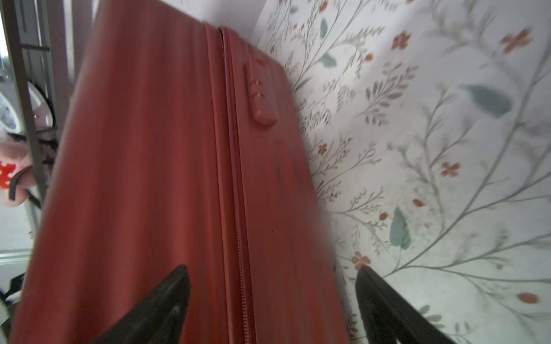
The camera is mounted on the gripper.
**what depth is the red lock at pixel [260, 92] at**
Around 19.6 cm.

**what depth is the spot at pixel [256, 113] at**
Around 18.4 cm.

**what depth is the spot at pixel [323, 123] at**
Around 23.5 cm.

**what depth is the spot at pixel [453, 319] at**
Around 12.9 cm.

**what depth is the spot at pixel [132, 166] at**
Around 12.7 cm.

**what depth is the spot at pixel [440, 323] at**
Around 13.4 cm.

